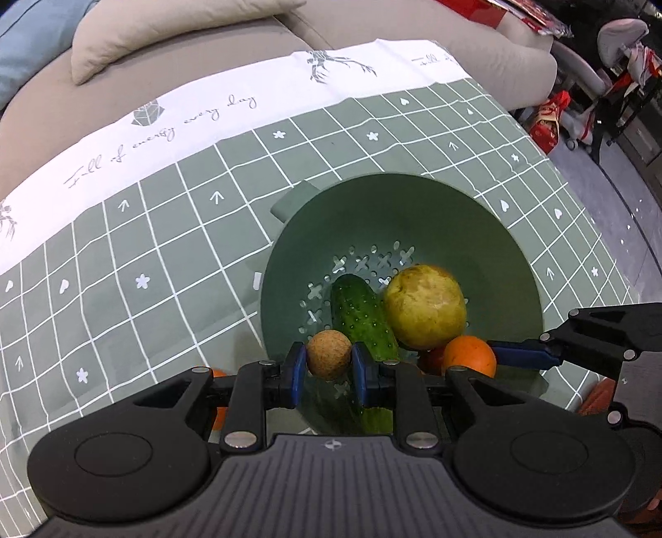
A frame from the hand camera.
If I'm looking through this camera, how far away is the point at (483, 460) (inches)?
1.9 in

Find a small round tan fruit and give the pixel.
(328, 354)

